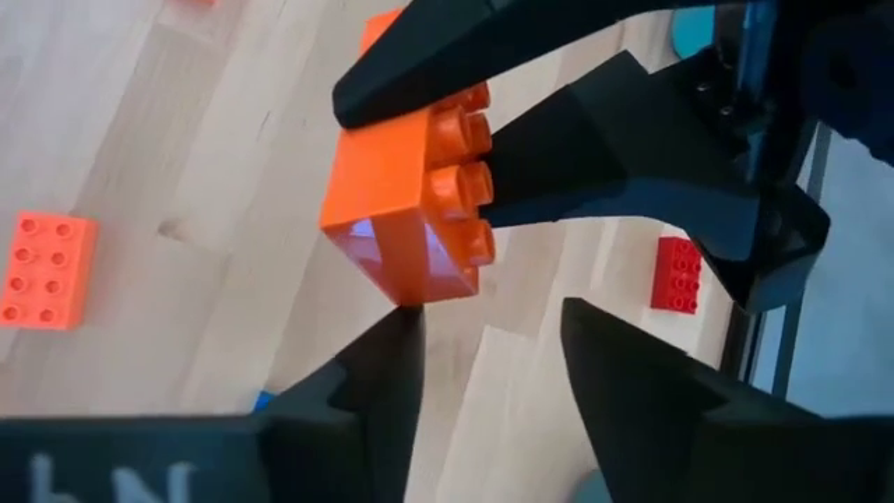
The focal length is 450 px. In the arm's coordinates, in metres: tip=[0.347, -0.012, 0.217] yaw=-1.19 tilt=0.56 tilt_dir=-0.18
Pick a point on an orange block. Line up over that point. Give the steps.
Orange block: at (53, 238)
Going straight down, the gripper lands at: (359, 308)
Gap right in the picture ≈ -0.176 m
Gap up in the picture ≈ 0.039 m
Picture right, in the arm's axes = (cos(yaw), sin(yaw)) = (cos(-1.19), sin(-1.19)) = (0.372, -0.928)
Picture up, in the arm's axes = (-sin(yaw), cos(yaw)) = (0.928, 0.372)
Move = gap right · picture right + gap up · picture up = -0.176 · (0.372, -0.928) + 0.039 · (0.928, 0.372) = (-0.029, 0.178) m
New position = tip + move = (0.347, -0.012) + (-0.029, 0.178) = (0.318, 0.166) m
Distance to move = √((-0.029)² + 0.178²) = 0.180 m
Lined up already (within 0.02 m)? 0.180 ≥ 0.02, so no
